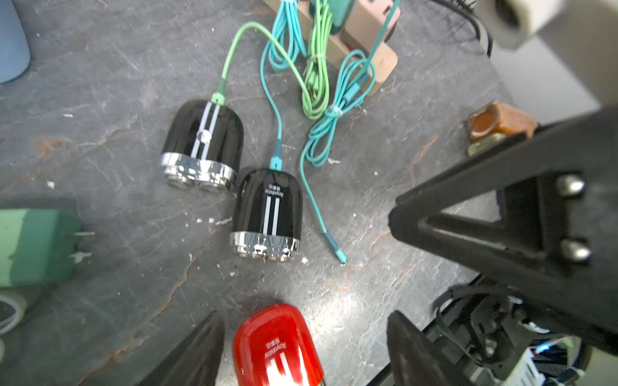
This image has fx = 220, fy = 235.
- point (386,17) vs point (492,269) nearer: Point (492,269)
- point (348,296) vs point (133,314) nearer: Point (133,314)
- point (65,347) vs point (316,156) nearer: Point (65,347)
- point (179,65) depth value: 20.8 cm
